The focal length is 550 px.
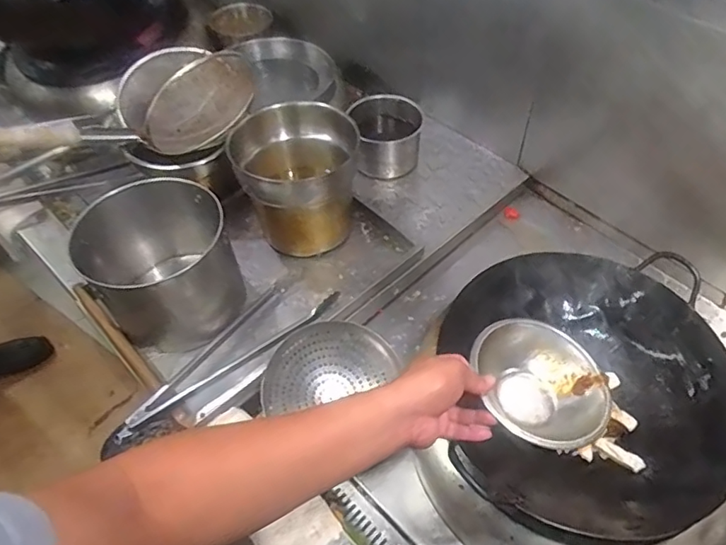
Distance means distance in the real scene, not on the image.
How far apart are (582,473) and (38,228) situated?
3.708ft

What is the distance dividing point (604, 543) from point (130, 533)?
1.992 ft

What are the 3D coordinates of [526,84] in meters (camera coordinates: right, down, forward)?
(0.385, -0.442, 1.269)

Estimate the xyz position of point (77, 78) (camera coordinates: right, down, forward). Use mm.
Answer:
(-709, -483, 1443)

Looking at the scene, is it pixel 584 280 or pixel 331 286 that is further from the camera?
pixel 331 286

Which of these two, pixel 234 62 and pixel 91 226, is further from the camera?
pixel 234 62

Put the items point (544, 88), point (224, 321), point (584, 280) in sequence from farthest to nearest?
point (544, 88), point (224, 321), point (584, 280)

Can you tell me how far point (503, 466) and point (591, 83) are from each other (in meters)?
0.839

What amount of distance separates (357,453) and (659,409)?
526 mm

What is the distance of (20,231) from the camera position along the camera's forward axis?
1169 millimetres

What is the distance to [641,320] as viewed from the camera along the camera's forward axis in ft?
2.843

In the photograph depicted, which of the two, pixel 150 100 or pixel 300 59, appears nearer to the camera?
pixel 150 100

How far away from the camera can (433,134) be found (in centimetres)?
134.0

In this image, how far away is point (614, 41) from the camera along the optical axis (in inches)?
42.37

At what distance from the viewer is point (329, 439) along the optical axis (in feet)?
1.677

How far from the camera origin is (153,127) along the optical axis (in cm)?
114.4

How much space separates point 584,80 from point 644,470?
824mm

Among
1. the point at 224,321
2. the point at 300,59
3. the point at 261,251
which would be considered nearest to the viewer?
the point at 224,321

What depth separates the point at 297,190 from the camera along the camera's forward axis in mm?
977

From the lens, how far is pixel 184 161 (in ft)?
3.551

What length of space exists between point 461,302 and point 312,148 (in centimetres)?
45.8

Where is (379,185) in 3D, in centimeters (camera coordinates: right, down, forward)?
(4.0, -19.7, 124.5)

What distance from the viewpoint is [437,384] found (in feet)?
1.810
